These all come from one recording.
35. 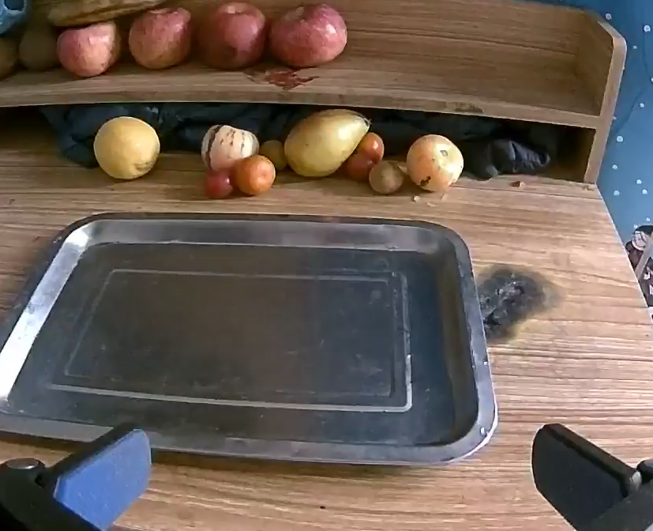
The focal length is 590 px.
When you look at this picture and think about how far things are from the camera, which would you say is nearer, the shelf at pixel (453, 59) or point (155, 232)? Point (155, 232)
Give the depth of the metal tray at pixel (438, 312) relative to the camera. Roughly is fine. Roughly 34 cm
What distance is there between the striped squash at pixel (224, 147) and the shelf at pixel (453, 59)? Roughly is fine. Roughly 23 cm
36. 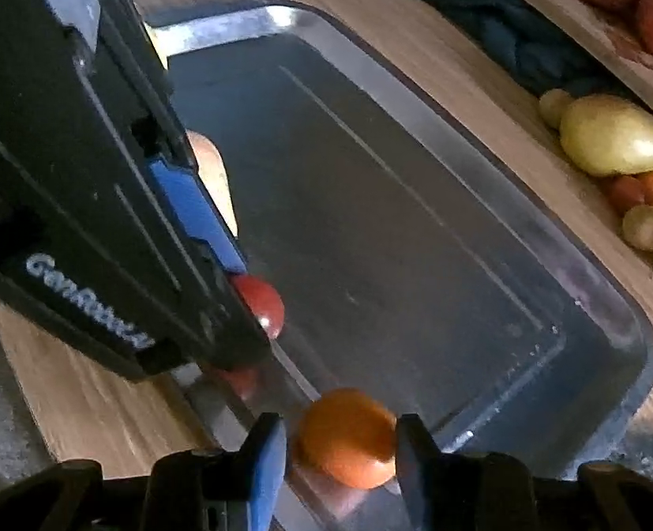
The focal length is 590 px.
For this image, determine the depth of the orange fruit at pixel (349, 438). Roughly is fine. Roughly 16 cm
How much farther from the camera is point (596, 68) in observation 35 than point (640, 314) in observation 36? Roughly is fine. 19 cm
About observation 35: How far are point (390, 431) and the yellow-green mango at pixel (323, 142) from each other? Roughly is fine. Roughly 25 cm
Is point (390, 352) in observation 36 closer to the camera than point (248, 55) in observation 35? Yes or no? Yes
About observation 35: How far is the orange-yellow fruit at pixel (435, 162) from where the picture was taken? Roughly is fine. Roughly 44 cm
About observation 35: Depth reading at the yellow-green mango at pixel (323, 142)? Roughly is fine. Roughly 45 cm
